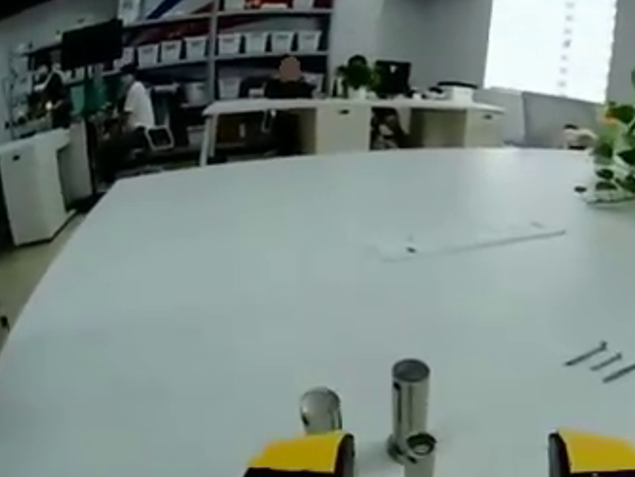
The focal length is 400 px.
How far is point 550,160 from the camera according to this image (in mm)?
1015

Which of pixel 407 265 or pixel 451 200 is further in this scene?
pixel 451 200

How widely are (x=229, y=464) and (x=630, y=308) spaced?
39.1 cm

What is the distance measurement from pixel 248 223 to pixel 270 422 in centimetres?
36.9

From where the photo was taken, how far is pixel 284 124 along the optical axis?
394.9cm

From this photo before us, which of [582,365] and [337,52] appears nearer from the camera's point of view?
[582,365]

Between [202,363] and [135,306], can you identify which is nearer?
[202,363]

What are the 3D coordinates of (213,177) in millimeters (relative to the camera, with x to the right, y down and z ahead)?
(-229, -129, 848)

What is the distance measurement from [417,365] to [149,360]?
0.231m

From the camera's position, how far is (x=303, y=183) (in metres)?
0.767

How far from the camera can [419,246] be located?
1.579ft

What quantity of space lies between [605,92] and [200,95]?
175.13 inches

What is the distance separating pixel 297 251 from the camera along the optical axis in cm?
48.4

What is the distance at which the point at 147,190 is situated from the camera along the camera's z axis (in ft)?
2.612

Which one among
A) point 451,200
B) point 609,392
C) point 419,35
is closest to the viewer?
point 609,392

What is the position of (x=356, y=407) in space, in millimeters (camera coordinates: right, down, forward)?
(21, 112, 253)

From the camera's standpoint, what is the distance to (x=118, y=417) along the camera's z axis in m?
0.250

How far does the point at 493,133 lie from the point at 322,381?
3.251 metres

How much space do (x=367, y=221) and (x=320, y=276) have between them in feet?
0.563

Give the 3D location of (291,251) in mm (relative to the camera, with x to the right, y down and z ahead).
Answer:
(-31, 15, 485)

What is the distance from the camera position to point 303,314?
0.361 m

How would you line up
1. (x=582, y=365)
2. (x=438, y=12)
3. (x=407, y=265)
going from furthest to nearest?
(x=438, y=12) → (x=407, y=265) → (x=582, y=365)

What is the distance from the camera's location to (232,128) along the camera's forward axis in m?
4.876
